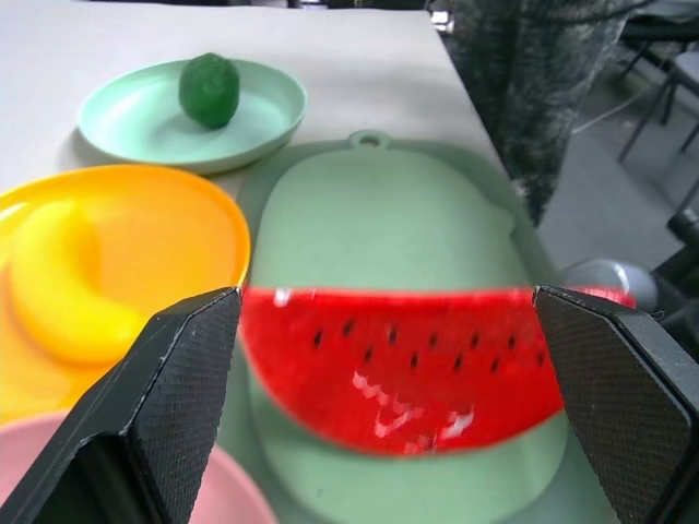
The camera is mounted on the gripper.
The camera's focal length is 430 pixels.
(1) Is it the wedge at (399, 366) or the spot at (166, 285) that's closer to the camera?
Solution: the wedge at (399, 366)
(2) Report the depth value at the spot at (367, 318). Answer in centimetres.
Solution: 16.3 centimetres
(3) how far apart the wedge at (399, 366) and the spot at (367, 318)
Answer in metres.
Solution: 0.027 metres
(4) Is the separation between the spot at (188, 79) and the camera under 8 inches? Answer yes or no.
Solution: no
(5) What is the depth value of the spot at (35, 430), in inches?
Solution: 7.2 inches
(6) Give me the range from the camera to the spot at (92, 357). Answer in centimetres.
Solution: 21.7 centimetres
